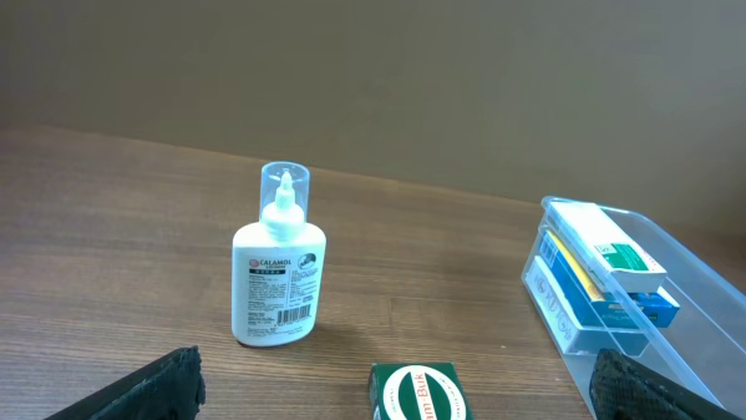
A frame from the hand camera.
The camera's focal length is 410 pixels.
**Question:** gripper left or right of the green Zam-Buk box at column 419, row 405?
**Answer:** Left.

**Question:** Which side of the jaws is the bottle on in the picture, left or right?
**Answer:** Left.

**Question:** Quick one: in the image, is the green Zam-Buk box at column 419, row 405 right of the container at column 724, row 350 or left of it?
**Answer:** Left.

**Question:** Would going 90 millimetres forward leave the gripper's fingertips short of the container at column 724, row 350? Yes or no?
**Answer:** Yes.

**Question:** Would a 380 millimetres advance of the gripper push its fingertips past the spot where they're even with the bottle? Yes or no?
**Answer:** Yes.

